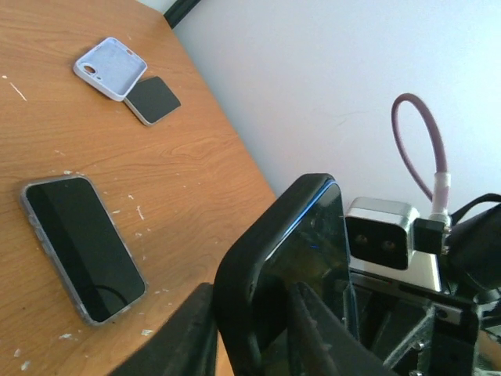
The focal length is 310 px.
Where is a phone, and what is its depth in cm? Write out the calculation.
Position in the image: (103, 281)
Edges: (48, 178), (120, 313)
Apparent size = √((120 - 48)² + (313 - 178)²) = 153 px
Actual size ≈ 15.2 cm
Depth = focal length × actual size / apparent size = 310 × 15.2 / 153 = 30.8 cm
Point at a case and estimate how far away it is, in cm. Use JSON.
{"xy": [110, 66], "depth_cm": 48.4}
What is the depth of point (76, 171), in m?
0.348
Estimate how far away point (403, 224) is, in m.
0.185
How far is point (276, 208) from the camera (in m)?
0.107
